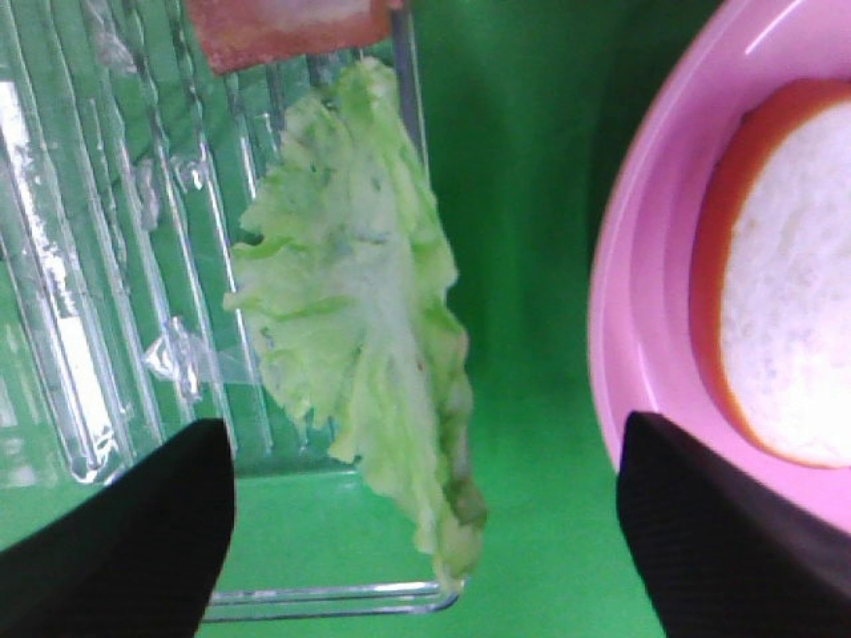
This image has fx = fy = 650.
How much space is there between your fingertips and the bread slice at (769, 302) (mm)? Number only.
90

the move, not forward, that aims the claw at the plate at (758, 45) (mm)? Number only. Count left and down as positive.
[-73, -71]

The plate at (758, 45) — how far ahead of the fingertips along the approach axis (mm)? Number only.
50

